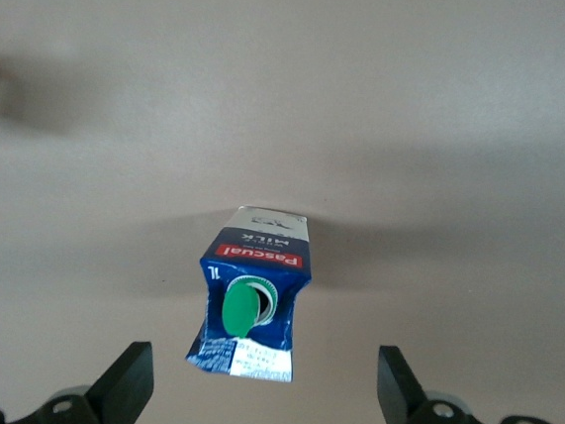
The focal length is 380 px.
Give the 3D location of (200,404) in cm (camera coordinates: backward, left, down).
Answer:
(-47.5, 10.3, 24.1)

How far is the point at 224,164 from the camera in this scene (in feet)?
1.362

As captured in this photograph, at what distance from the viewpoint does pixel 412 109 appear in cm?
39.9

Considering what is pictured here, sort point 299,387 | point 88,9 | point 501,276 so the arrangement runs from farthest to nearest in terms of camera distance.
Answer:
point 299,387
point 501,276
point 88,9

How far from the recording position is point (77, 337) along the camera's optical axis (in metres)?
0.459

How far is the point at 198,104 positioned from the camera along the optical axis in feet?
1.323

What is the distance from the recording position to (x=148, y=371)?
147 mm

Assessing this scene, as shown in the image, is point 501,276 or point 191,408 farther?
point 191,408

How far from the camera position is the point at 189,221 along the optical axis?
0.428 m

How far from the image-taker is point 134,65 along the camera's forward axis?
39.7cm

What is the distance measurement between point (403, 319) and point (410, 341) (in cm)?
3.0

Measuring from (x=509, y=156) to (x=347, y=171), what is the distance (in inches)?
6.84

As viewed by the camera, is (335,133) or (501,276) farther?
(501,276)

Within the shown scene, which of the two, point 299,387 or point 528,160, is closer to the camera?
point 528,160

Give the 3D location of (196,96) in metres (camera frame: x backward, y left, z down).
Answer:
(-0.402, 0.089, -0.120)

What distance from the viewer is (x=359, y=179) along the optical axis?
1.360 ft

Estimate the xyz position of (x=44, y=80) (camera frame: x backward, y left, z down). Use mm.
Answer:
(-402, 247, -136)

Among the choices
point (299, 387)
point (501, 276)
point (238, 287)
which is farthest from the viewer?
point (299, 387)

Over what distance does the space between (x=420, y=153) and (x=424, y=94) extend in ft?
0.196

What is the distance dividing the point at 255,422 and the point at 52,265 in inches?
12.20

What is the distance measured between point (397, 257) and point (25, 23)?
1.502ft

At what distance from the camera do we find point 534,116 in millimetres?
397

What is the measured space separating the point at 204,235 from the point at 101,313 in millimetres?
159
